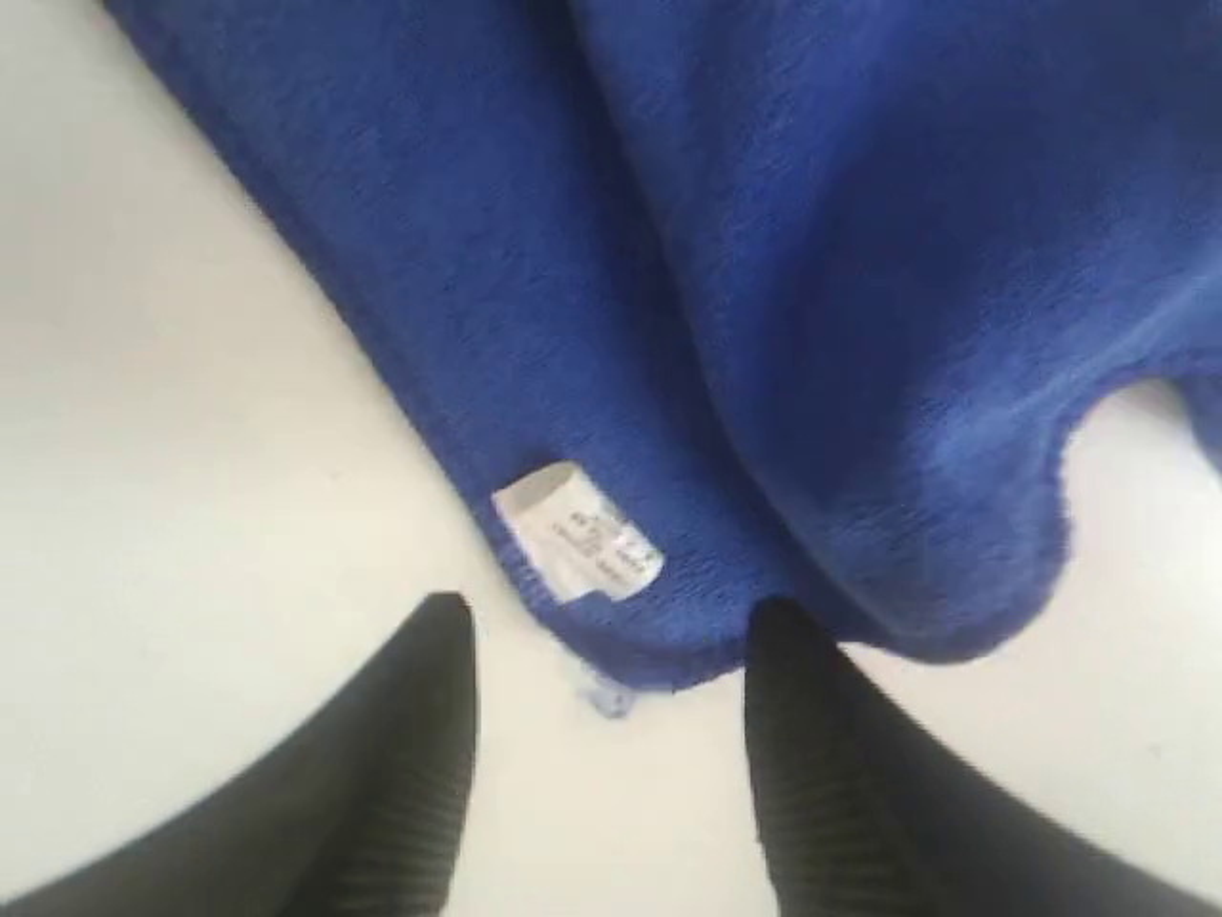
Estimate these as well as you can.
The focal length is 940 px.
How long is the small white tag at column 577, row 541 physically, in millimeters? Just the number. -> 28
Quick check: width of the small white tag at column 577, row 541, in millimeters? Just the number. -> 19
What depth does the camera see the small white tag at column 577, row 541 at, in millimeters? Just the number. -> 164
